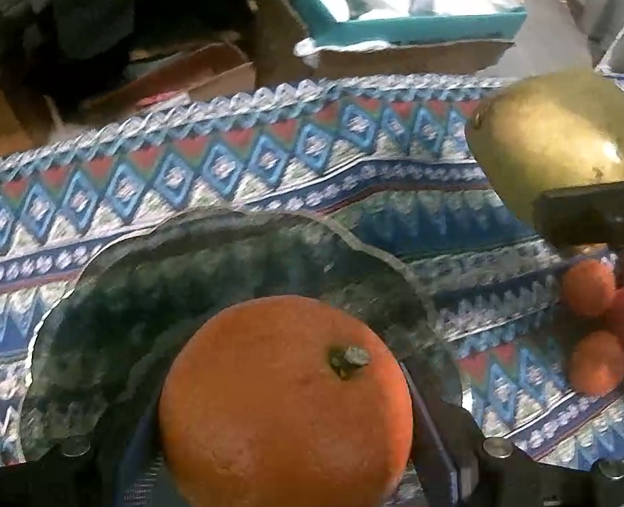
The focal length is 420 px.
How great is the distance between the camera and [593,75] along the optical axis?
4.27 inches

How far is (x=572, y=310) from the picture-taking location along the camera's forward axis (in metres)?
0.285

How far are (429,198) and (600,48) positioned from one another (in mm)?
1512

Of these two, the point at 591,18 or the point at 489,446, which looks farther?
the point at 591,18

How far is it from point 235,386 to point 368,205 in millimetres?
213

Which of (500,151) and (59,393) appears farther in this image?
(59,393)

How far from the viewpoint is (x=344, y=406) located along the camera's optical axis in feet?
0.257

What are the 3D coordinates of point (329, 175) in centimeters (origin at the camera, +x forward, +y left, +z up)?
(29.5, -1.3, 5.6)

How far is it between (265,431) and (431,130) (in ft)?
1.002

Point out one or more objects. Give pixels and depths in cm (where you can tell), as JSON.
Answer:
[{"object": "green fruit", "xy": [559, 138], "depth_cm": 10.7}, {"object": "teal bin", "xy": [410, 2], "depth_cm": 48.8}, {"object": "dark glass plate", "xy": [219, 253]}]

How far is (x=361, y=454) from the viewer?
7.5cm

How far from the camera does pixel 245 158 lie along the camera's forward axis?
300mm

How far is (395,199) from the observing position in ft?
0.915

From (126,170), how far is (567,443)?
0.380m

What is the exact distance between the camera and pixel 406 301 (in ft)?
0.741

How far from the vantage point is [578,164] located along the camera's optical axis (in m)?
0.105

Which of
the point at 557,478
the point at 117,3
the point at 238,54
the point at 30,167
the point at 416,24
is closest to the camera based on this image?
the point at 557,478

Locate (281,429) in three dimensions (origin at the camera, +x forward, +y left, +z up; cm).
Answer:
(7.3, 0.5, -3.3)
